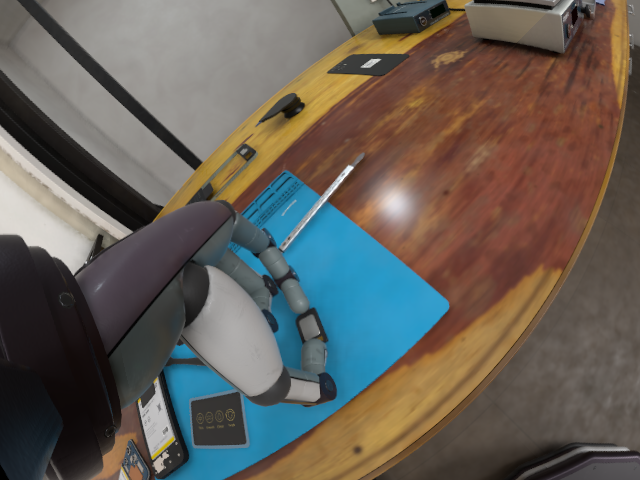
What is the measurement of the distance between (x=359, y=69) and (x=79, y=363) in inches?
19.15

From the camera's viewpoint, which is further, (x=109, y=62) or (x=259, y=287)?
(x=109, y=62)

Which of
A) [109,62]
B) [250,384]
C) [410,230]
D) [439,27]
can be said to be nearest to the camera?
[250,384]

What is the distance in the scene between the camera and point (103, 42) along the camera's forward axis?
1.240 metres

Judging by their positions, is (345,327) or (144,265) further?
(345,327)

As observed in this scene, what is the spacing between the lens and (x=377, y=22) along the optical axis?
42.3 cm

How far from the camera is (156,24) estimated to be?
1.415m

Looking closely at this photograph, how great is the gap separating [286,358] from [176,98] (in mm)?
2497

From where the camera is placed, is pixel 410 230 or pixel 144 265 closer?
pixel 144 265

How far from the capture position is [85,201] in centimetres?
43.4

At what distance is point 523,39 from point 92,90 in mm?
2688

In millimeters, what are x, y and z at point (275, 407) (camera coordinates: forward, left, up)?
(168, 33, -123)

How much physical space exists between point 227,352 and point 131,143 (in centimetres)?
259.6

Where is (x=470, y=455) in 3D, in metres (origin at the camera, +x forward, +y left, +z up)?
(0.530, -0.456, -0.653)

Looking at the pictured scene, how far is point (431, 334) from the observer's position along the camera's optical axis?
0.482 ft

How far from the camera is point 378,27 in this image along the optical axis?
436 millimetres

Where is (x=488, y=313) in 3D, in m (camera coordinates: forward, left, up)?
(0.134, -0.101, -0.044)

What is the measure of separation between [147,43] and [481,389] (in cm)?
268.4

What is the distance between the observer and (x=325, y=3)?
6.538 ft

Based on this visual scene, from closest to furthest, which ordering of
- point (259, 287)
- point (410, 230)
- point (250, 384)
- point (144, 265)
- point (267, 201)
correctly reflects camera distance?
point (144, 265), point (250, 384), point (259, 287), point (410, 230), point (267, 201)

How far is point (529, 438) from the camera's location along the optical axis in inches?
18.03

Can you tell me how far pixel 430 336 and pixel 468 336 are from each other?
0.078 ft

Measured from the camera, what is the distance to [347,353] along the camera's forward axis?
16.6 centimetres
